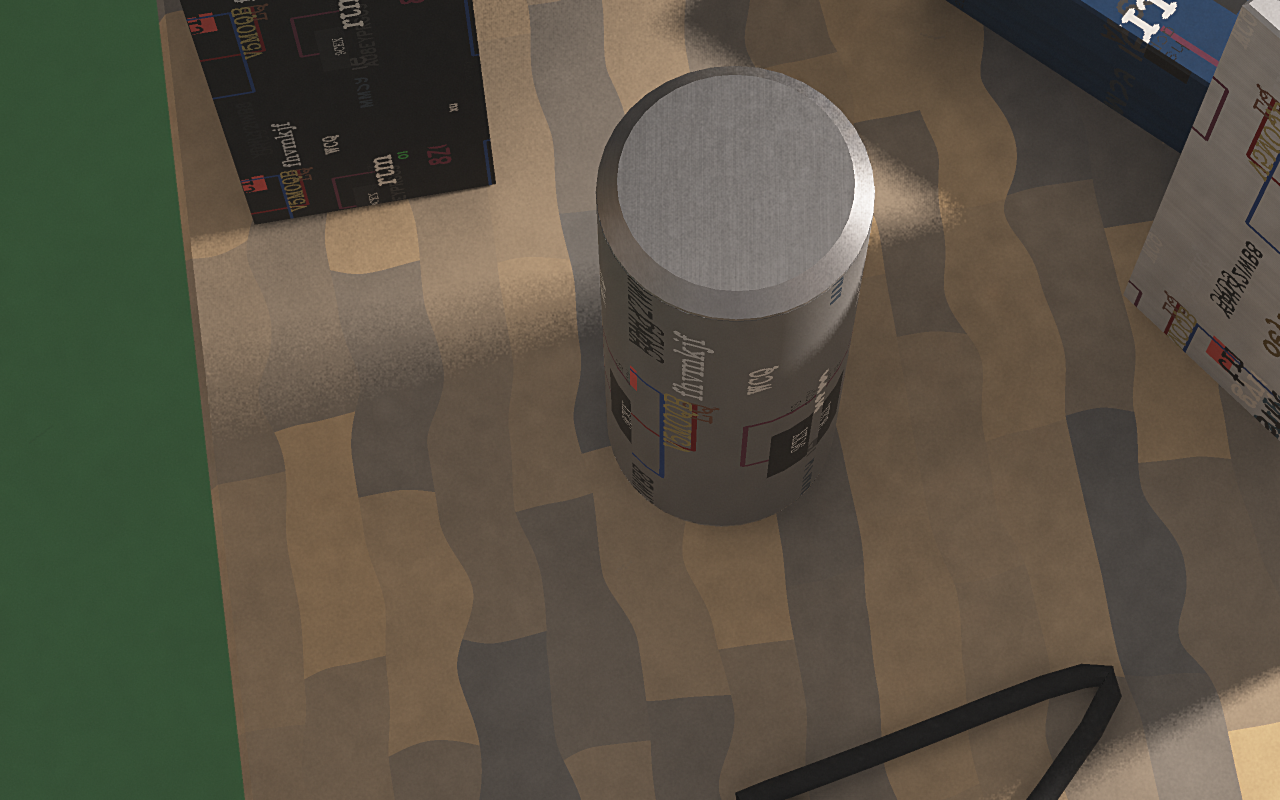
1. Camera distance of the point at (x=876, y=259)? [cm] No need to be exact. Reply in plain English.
Relative to the camera, the point at (x=876, y=259) sits at a depth of 66 centimetres.
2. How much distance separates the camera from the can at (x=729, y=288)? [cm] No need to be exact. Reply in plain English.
The can at (x=729, y=288) is at a depth of 51 centimetres.
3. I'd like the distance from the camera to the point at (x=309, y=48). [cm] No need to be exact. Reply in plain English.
The point at (x=309, y=48) lies at roughly 59 centimetres from the camera.
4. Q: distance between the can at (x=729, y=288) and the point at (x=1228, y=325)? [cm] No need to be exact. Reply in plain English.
Measured point to point, the can at (x=729, y=288) and the point at (x=1228, y=325) are 16 centimetres apart.
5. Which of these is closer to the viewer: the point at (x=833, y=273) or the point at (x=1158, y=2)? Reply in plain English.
Of the point at (x=833, y=273) and the point at (x=1158, y=2), the lower depth value goes to the point at (x=833, y=273).
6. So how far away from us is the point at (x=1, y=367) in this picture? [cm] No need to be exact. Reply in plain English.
In camera coordinates, the point at (x=1, y=367) has a depth of 164 centimetres.
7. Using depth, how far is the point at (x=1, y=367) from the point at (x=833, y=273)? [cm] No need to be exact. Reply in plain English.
The point at (x=1, y=367) and the point at (x=833, y=273) sit about 120 centimetres from each other.
